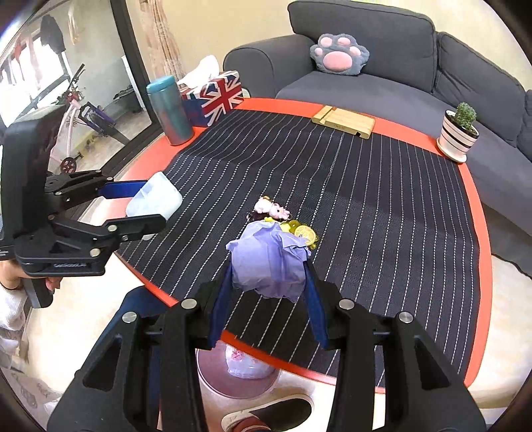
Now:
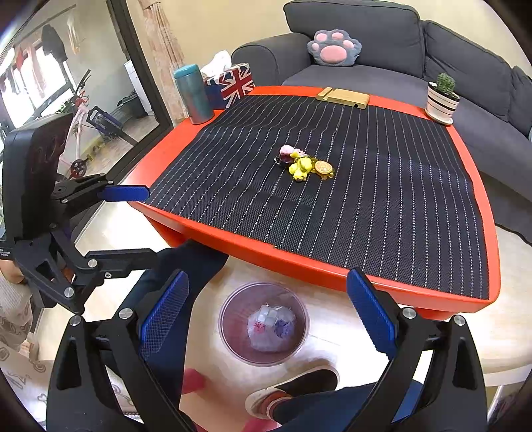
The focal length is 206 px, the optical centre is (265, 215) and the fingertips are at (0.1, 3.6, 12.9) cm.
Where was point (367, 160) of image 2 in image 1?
[362, 221]
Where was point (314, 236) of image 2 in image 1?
[279, 331]
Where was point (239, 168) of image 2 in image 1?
[208, 222]
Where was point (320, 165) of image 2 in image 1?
[300, 232]
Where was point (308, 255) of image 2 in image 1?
[269, 352]
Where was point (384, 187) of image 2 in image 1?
[376, 263]
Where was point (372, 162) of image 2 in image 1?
[367, 225]
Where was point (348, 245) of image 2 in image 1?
[315, 349]
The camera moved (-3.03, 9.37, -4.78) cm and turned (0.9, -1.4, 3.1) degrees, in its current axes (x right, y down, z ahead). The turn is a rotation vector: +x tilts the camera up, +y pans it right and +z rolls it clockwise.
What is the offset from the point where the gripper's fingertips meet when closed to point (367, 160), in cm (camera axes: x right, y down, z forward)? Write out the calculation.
Match in image 1: (362, 221)
Lens distortion: too large to triangulate
Estimated depth ≈ 29.1 cm
Right of the camera ≈ 16.3 cm
Down from the camera ≈ -8.8 cm
Offset = (right, down, depth) − fingertips = (16.3, -8.8, 29.1) − (0.1, 3.6, 12.9) = (16.2, -12.4, 16.2) cm
Is that point where the fingertips would close? no
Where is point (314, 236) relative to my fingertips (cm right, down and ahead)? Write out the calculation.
Match in image 1: (279, 331)
Lens distortion: too large to triangulate
Estimated depth ≈ 23.0 cm
Right of the camera = (x − centre x) × depth / focal length = (314 − 265) × 23.0 / 206 = 5.5 cm
Down from the camera = (y − centre y) × depth / focal length = (236 − 215) × 23.0 / 206 = 2.3 cm
Offset = (right, down, depth) − fingertips = (5.5, 2.3, 23.0) − (0.1, 3.6, 12.9) = (5.4, -1.3, 10.1) cm
Is that point where the fingertips would close? no
